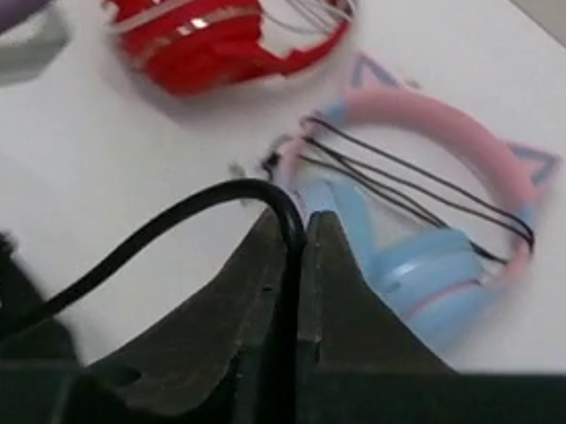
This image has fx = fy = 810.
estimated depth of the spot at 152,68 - 0.512 meters
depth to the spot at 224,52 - 0.501 meters
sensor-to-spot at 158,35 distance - 0.496 meters
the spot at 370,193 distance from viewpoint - 0.559 meters
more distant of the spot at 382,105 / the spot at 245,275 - the spot at 382,105
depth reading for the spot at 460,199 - 0.570 meters
